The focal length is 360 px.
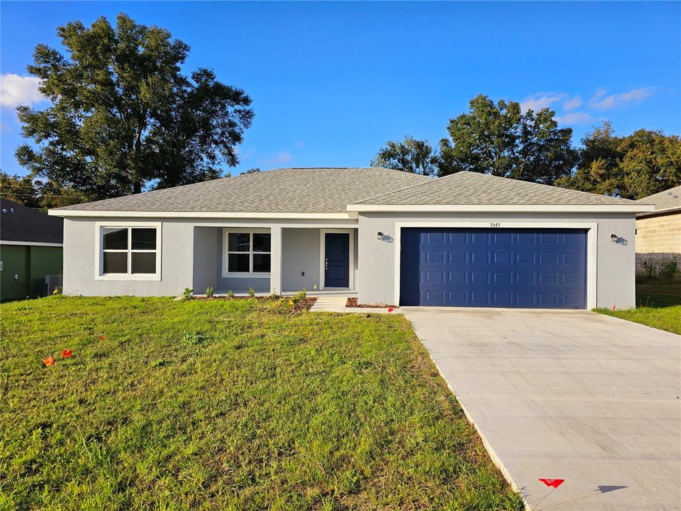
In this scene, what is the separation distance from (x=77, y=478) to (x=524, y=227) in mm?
10032

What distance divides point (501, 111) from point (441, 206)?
24910 millimetres

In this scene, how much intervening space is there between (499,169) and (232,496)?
31353mm

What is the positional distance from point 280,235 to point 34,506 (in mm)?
9152

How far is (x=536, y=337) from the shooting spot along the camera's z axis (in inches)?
264

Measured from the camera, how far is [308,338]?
21.1 feet

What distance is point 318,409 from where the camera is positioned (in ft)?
11.9

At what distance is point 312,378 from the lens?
4469 millimetres

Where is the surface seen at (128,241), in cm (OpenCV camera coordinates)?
(-665, -45, 1121)

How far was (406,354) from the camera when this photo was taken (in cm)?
554

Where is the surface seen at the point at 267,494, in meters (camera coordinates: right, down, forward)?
(-0.50, 1.63, 2.46)

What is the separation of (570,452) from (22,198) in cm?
4046

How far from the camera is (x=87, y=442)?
3.05 m

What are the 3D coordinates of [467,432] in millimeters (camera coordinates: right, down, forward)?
(1164, 1614, 3275)

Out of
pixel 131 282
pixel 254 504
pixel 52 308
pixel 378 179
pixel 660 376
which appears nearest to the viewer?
pixel 254 504

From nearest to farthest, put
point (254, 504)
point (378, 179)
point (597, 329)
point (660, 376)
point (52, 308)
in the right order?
1. point (254, 504)
2. point (660, 376)
3. point (597, 329)
4. point (52, 308)
5. point (378, 179)

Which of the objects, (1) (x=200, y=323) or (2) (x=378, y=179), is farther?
(2) (x=378, y=179)

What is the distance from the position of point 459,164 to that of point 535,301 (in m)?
22.6

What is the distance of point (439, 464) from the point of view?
2.77 meters

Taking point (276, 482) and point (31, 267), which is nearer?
point (276, 482)

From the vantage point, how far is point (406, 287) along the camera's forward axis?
388 inches

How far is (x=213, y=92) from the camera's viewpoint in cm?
2545
